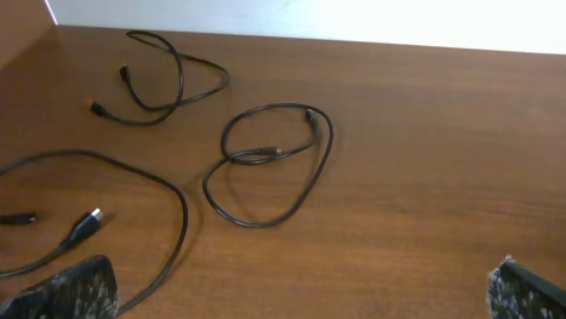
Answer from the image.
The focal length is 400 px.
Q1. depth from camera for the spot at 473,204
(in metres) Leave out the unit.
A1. 0.478

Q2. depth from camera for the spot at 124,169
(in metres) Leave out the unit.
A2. 0.531

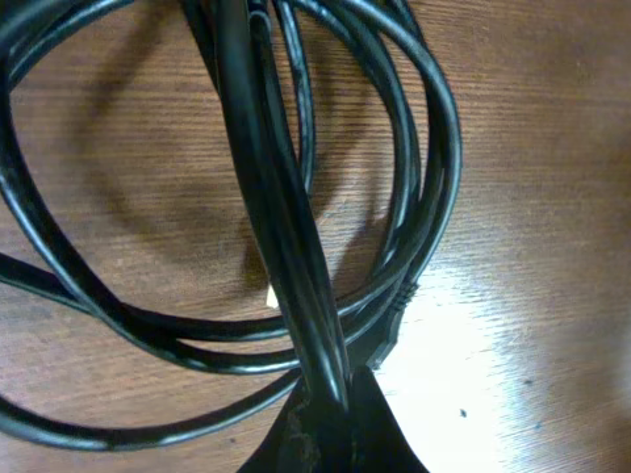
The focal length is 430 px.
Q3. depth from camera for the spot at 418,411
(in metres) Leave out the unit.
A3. 0.195

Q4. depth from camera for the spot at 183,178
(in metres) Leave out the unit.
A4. 0.147

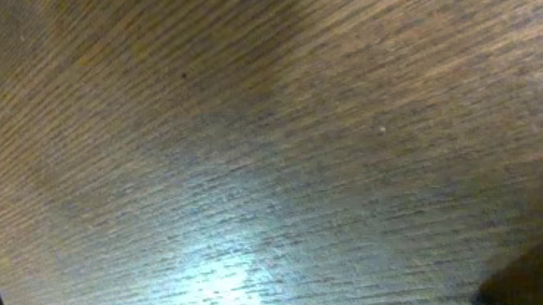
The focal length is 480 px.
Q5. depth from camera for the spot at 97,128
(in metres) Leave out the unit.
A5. 0.138

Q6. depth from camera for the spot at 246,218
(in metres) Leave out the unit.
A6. 0.121

